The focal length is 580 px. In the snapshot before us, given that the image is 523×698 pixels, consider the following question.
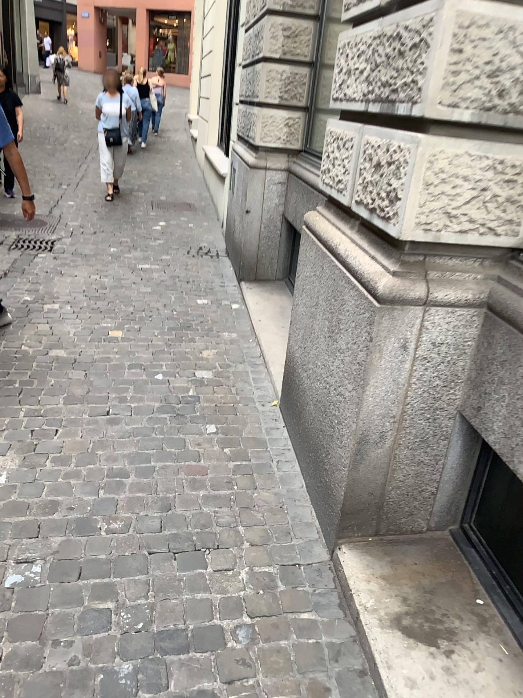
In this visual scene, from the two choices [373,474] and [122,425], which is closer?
[373,474]

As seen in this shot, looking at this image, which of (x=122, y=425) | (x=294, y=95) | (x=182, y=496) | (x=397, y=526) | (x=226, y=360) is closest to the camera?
(x=397, y=526)

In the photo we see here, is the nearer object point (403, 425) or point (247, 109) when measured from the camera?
point (403, 425)

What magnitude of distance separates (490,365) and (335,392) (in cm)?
50

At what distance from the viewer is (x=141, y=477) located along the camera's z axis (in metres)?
2.29

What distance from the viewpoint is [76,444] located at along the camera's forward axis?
96.7 inches

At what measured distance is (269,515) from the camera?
2146 millimetres

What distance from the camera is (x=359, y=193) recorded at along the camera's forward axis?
200cm

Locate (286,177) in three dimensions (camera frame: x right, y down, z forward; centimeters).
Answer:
(20, -129, 456)

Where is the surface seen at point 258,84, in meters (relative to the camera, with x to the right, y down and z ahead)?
(-0.01, -2.00, 4.52)

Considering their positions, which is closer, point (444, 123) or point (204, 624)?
point (444, 123)

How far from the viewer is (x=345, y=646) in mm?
1631

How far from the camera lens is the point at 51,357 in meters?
3.23

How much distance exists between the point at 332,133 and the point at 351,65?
0.88 ft

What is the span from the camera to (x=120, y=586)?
1762mm

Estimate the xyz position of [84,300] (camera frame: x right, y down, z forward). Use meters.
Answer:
(-1.23, -0.29, 4.07)

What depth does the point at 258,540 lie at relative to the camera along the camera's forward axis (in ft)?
6.61

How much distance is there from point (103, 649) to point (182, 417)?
127 cm

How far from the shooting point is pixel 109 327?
12.1 ft

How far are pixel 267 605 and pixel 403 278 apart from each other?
1.05m

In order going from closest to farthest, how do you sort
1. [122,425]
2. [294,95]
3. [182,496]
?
[182,496] → [122,425] → [294,95]

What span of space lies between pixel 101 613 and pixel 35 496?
0.62m

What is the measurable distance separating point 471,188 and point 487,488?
951 millimetres
